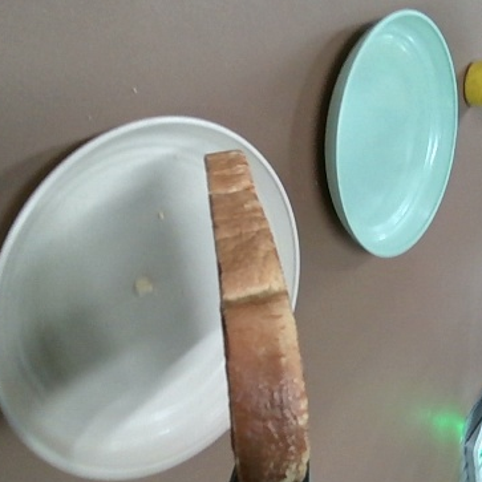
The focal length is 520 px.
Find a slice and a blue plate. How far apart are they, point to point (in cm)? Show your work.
Slice: pixel (268, 408), depth ≈ 11.4 cm
Blue plate: pixel (393, 109), depth ≈ 45.6 cm
Difference in the image plane ≈ 20.1 cm
Depth difference = 45.6 − 11.4 = 34.2 cm
Total distance = √(difference in the image plane² + depth difference²) = √(20.1² + 34.2²) = 39.7 cm
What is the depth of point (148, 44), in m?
0.268
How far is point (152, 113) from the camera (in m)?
0.278
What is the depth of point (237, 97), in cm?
32.2
